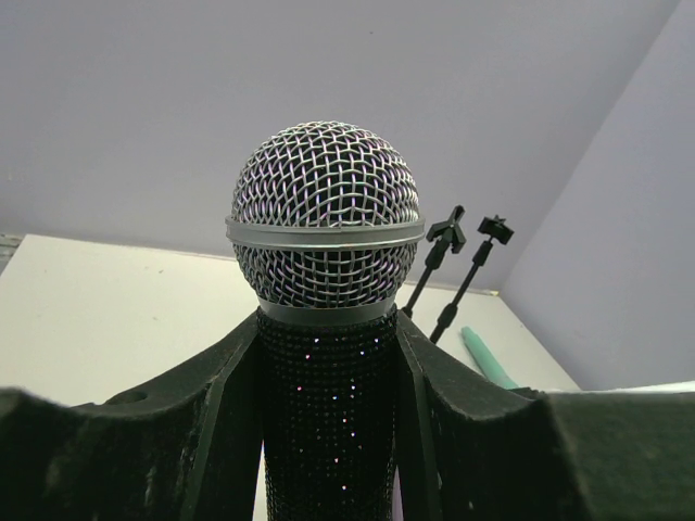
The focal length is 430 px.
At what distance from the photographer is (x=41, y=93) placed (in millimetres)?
650

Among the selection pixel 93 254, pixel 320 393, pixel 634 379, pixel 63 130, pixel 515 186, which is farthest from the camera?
pixel 515 186

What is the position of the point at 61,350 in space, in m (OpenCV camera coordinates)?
(-0.393, 0.115, 0.572)

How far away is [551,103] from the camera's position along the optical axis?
930mm

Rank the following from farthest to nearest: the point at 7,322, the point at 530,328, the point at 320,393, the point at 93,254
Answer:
the point at 530,328
the point at 93,254
the point at 7,322
the point at 320,393

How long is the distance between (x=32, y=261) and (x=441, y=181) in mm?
801

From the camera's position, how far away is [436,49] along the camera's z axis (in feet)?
2.59

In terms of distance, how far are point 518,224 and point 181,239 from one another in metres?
0.82

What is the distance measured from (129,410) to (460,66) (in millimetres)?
897

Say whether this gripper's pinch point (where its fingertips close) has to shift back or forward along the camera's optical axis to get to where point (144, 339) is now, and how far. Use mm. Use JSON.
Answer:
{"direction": "forward", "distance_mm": 489}

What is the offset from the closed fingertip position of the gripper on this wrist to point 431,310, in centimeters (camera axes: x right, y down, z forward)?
(19.9, 8.9, 85.9)

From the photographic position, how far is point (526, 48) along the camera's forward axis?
0.84 meters

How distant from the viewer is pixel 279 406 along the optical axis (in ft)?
0.37

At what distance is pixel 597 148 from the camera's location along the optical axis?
3.325 feet

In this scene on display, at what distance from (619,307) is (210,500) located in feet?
3.43

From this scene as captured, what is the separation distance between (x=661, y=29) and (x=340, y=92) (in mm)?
728

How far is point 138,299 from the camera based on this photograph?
0.71 metres

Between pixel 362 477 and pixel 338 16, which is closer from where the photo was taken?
pixel 362 477

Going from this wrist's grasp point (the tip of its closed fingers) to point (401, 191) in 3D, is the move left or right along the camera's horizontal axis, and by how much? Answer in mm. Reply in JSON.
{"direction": "right", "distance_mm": 19}

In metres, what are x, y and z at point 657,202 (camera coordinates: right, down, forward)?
(0.643, -0.132, 0.880)

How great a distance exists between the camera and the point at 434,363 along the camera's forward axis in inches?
3.71

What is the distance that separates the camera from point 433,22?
0.76m

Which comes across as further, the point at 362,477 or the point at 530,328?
the point at 530,328

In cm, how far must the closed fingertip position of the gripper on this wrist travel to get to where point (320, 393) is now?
4.3

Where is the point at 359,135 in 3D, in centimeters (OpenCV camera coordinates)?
(0.2, -3.2, 10.5)

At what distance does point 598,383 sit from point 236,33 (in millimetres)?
1013

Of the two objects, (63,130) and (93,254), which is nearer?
(63,130)
